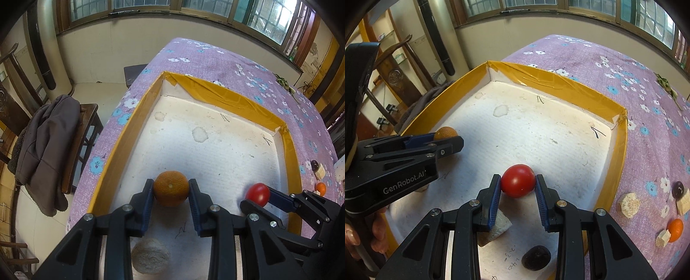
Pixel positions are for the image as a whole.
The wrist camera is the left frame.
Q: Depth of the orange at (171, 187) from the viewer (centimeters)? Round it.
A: Looks like 10 cm.
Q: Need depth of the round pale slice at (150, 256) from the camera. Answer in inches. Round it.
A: Maybe 3 in.
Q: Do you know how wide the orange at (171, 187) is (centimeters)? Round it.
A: Around 3 cm across.
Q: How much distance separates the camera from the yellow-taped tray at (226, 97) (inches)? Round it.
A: It's 7 in away.
